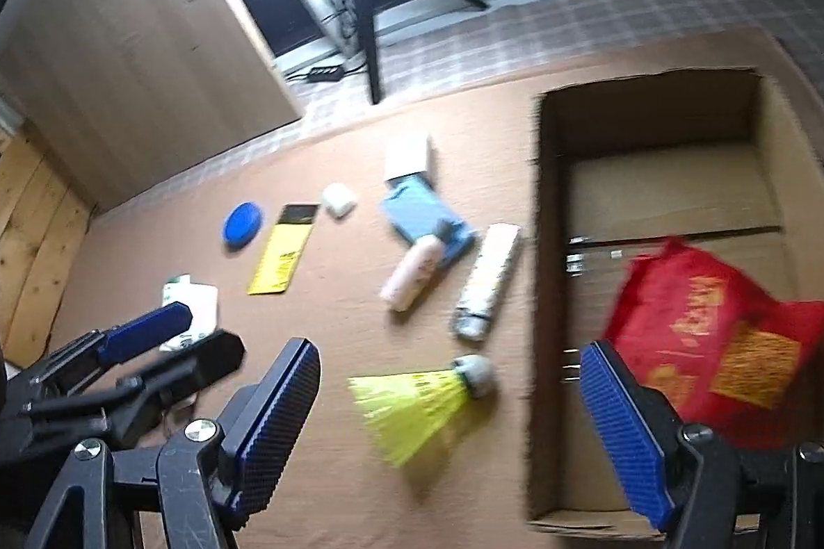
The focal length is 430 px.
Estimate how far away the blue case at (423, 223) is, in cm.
32.2
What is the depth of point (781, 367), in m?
0.141
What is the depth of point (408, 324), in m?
0.295
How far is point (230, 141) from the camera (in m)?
0.537
